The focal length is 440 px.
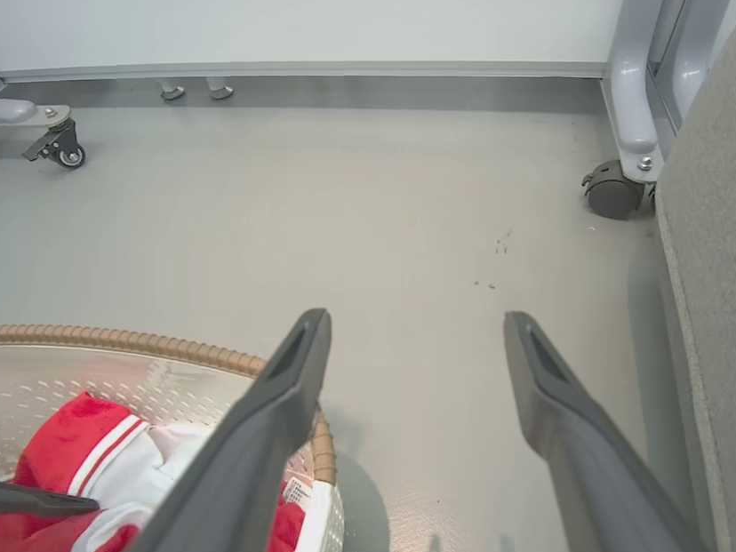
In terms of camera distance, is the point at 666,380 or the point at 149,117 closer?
the point at 666,380

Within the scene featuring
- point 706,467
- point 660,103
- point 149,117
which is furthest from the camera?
point 149,117

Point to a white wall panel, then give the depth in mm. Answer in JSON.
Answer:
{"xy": [276, 12], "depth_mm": 558}

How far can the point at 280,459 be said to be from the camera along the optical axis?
79mm

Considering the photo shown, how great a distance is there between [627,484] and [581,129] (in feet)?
1.950

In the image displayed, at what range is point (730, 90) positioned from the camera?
0.234 m

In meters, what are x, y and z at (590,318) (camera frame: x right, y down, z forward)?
(0.205, 0.040, 0.386)

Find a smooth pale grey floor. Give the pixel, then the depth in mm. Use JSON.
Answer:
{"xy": [365, 217], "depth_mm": 510}

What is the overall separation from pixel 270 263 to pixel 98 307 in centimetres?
19.1

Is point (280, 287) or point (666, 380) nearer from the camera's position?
point (666, 380)

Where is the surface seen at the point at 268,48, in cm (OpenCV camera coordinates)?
(-13.3, -30.6, 59.8)

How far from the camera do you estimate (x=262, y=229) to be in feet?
1.710

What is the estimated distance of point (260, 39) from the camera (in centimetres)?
59.1

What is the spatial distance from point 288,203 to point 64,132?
1.137ft

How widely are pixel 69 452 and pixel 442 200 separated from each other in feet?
1.351

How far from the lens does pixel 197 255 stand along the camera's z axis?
0.511 m

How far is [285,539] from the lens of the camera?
27.6cm

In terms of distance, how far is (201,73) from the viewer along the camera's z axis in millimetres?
652

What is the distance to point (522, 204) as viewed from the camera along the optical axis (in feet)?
1.599
